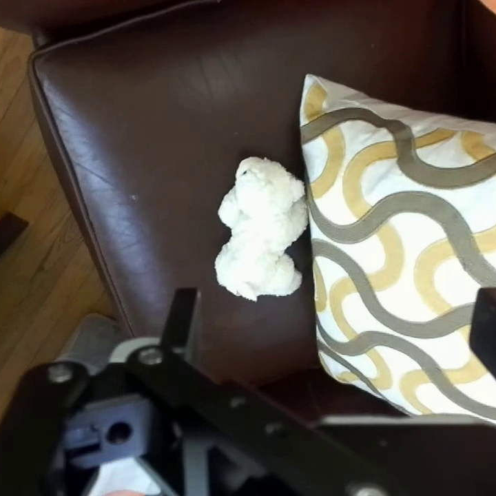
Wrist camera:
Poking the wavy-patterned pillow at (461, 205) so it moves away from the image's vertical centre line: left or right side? left
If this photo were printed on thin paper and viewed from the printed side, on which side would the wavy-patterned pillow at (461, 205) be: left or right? right
